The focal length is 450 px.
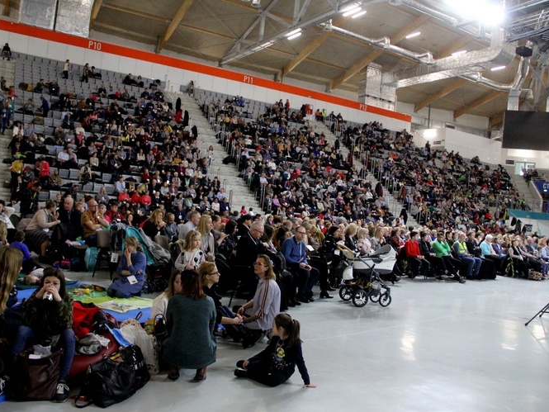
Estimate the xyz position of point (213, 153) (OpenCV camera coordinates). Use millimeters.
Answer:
(-2373, -2023, 17717)

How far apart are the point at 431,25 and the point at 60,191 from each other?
17.5 meters

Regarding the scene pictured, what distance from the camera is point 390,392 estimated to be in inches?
150

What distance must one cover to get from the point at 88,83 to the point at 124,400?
17.3m

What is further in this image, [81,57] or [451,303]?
[81,57]

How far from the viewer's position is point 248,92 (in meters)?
23.8

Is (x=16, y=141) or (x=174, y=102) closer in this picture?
(x=16, y=141)

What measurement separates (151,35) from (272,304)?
20.4m

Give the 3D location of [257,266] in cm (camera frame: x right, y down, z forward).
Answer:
(-18, 63, 476)

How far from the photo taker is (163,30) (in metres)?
21.5

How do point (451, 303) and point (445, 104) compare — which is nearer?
point (451, 303)

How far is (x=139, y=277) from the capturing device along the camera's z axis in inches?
245

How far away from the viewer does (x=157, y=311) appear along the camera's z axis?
4.26 metres

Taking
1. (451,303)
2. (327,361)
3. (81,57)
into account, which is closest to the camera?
(327,361)

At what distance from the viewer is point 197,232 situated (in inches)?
229

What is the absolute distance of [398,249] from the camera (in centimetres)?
1130

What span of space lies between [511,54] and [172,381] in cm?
1790

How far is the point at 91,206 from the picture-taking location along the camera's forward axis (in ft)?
26.5

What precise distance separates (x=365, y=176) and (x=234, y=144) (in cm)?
729

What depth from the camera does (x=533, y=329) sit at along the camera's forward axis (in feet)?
21.4

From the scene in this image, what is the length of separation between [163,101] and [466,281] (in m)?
13.5

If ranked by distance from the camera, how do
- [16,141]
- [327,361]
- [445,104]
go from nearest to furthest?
[327,361]
[16,141]
[445,104]

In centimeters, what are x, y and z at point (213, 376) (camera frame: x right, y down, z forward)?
(-52, 146, 389)
